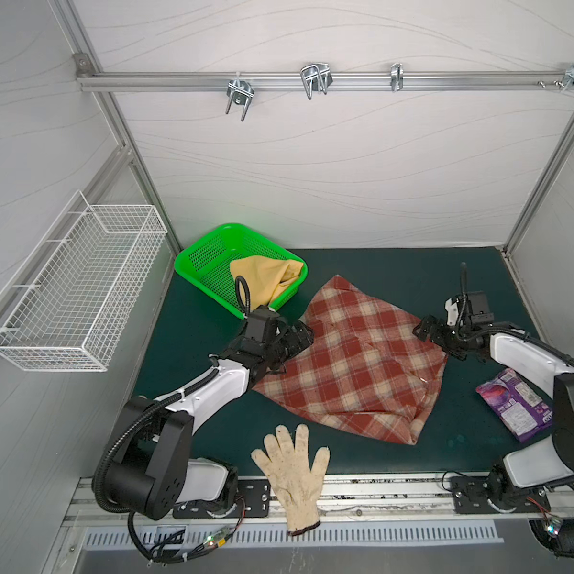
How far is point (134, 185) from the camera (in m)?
1.02
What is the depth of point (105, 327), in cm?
60.8
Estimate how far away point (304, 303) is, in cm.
108.1
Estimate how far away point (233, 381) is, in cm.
59.0
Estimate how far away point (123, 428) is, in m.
0.44
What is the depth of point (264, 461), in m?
0.80
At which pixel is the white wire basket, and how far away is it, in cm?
(66, 305), 69.6 cm
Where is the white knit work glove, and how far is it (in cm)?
(296, 480), 76.8 cm
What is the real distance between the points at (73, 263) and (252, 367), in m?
0.45
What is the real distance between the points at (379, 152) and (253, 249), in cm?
51.7
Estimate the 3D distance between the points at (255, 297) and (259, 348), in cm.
34.2
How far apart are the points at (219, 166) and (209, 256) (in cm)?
30.9
